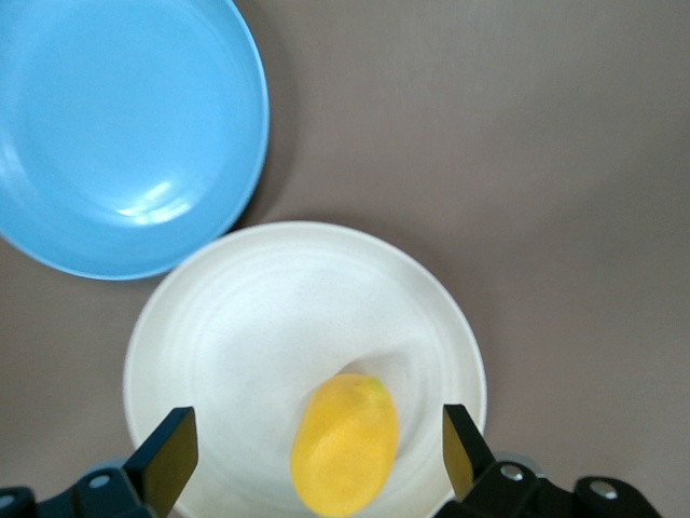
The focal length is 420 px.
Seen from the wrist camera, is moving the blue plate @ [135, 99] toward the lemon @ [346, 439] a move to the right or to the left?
right

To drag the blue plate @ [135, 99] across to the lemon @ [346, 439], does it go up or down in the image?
down

